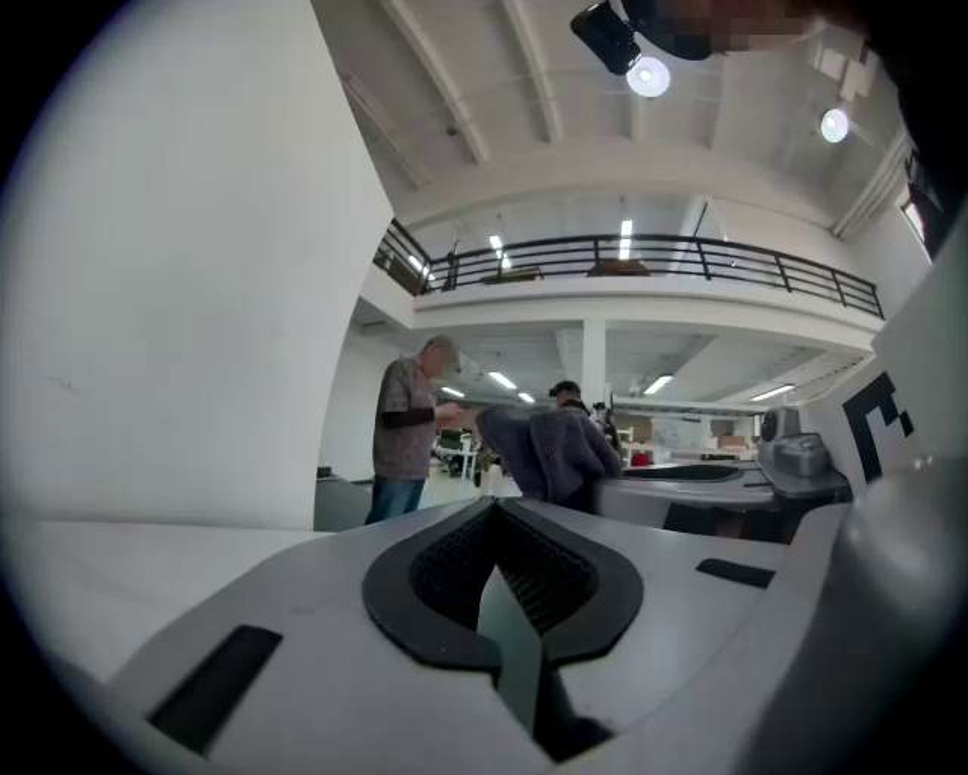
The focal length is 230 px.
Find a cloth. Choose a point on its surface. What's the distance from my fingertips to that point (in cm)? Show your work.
Where the fingertips would meet: pixel (505, 490), depth ≈ 11.0 cm
Cloth: pixel (552, 453), depth ≈ 11.2 cm
Forward = object depth − fingertip depth = 11.2 − 11.0 = 0.2 cm
Right of the fingertips ≈ 2.4 cm
Down from the fingertips ≈ -1.9 cm
Straight-line distance = √(forward² + right² + down²) = √(0.2² + 2.4² + (-1.9)²) = 3.1 cm
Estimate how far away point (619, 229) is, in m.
2.908
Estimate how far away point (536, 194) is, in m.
2.901
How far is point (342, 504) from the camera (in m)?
2.293
